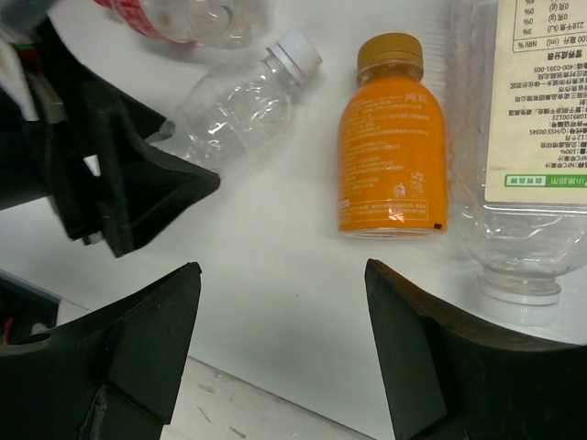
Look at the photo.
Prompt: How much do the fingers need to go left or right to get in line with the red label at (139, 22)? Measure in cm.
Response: Seen from the wrist camera, the red label at (139, 22) is offset from the fingertips by 10.5 centimeters left.

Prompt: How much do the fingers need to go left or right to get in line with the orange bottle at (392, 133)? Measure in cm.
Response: Seen from the wrist camera, the orange bottle at (392, 133) is offset from the fingertips by 5.7 centimeters right.

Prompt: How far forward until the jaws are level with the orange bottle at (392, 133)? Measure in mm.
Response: In the pointing direction, the distance still to close between the jaws and the orange bottle at (392, 133) is 77 millimeters.

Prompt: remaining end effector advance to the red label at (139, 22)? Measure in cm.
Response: For the fingertips to be even with the red label at (139, 22), the arm must advance 19.4 centimeters.

